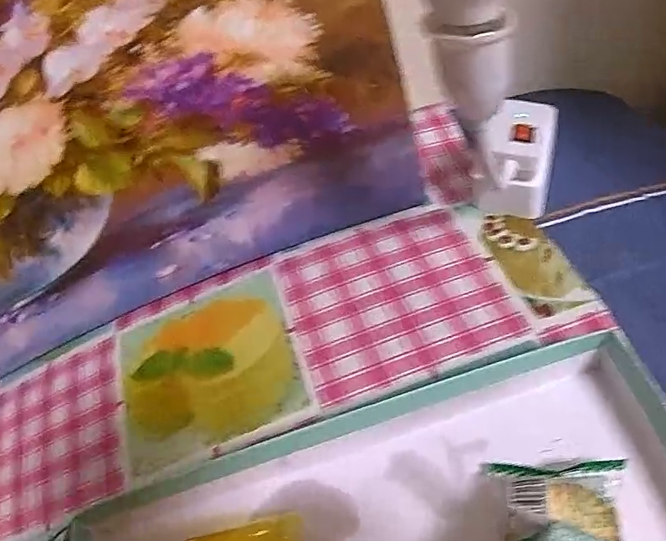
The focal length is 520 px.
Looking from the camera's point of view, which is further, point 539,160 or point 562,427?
point 539,160

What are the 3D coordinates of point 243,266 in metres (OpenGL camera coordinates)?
(-0.062, 0.004, -0.358)

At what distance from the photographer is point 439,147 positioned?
40.6 centimetres

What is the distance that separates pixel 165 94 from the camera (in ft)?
0.964

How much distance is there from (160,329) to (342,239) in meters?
0.137

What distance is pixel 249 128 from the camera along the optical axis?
315mm

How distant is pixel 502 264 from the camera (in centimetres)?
31.0

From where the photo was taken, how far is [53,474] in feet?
0.903

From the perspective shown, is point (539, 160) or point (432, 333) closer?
point (432, 333)

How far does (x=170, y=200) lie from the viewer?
325mm

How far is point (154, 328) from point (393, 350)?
0.167 metres

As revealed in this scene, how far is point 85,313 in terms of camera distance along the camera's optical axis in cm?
34.5

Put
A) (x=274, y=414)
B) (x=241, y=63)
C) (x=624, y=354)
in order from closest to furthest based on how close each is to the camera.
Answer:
(x=624, y=354)
(x=274, y=414)
(x=241, y=63)

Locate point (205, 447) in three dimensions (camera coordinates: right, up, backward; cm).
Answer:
(-7.2, -9.4, -26.4)

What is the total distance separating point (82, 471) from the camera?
272mm

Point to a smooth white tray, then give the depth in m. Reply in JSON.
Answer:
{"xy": [440, 414], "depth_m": 0.239}

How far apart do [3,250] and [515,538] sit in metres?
0.356

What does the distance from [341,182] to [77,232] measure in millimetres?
179
